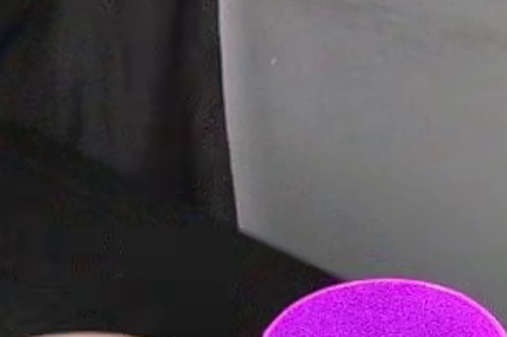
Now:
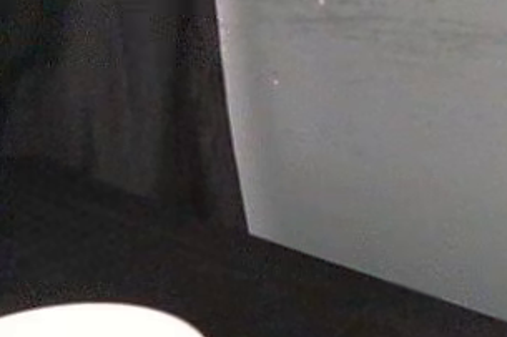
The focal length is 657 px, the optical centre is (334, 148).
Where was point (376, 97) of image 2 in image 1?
[375, 90]
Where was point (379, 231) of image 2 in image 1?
[368, 223]
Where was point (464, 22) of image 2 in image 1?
[471, 24]
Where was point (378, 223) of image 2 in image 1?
[367, 215]
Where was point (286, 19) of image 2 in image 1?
[288, 1]
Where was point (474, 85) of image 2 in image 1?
[476, 89]
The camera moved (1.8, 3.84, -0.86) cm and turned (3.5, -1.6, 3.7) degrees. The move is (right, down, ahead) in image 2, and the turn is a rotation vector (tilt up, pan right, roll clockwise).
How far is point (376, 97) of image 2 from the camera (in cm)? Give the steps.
Same point in image 1: (375, 90)
Lens distortion: small
With the camera's turn undone = (375, 90) rotated by (-3.5, 1.6, -3.7) degrees = (391, 127)
Disparity in y = 127 - 97 = 30 px
Pixels from centre = 127 - 148 = -21 px
Depth = (focal length * move down - pixels from centre * move ahead) / disparity = (657 * 3.84 - (-21) * (-0.86)) / 30 = (2522.88 - 18.06) / 30 = 2504.82 / 30 = 83.5 cm
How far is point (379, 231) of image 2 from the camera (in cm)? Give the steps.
Same point in image 1: (368, 223)
Lens distortion: small
With the camera's turn undone = (368, 223) rotated by (-3.5, 1.6, -3.7) degrees = (393, 261)
Disparity in y = 261 - 231 = 30 px
Pixels from centre = 261 - 148 = 113 px
Depth = (focal length * move down - pixels from centre * move ahead) / disparity = (657 * 3.84 - 113 * (-0.86)) / 30 = (2522.88 - (-97.18)) / 30 = 2620.06 / 30 = 87.3 cm
